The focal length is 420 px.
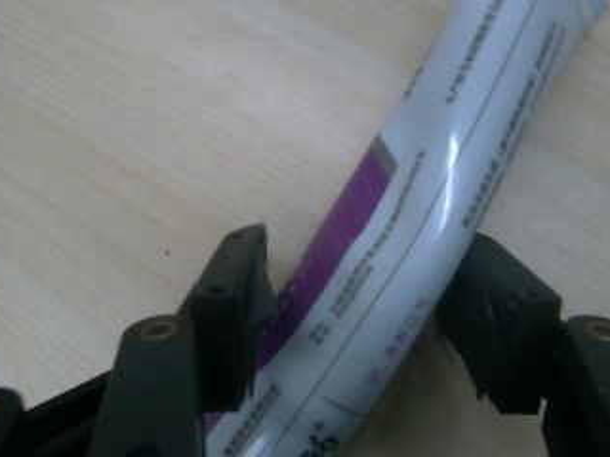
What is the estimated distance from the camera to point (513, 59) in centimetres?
8.8

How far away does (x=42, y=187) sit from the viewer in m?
0.131

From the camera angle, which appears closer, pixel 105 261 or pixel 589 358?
pixel 589 358

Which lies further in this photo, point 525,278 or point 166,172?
point 166,172

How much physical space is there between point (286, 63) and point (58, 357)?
0.113 metres

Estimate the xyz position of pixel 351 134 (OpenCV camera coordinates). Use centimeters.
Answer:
(1.4, -2.8, 12.1)

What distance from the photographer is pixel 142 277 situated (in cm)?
12.5

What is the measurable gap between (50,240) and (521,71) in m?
0.138

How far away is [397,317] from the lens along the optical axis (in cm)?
7.8

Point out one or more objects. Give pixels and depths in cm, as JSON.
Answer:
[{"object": "white-and-purple tube", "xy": [408, 212], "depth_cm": 7.7}, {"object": "toothpaste tube", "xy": [427, 181], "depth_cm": 8.9}, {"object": "pale wooden table", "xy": [86, 143], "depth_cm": 13.0}]

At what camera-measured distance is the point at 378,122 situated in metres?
0.120

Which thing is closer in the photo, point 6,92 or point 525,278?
point 525,278

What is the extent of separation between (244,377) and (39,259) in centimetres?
9.3

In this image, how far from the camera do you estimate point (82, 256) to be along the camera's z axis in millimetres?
128

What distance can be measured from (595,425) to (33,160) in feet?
0.507

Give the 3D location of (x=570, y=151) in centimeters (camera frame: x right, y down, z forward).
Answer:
(7.4, -2.1, 11.2)

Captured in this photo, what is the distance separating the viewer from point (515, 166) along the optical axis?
0.114 meters

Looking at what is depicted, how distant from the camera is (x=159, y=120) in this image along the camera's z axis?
12.8 centimetres
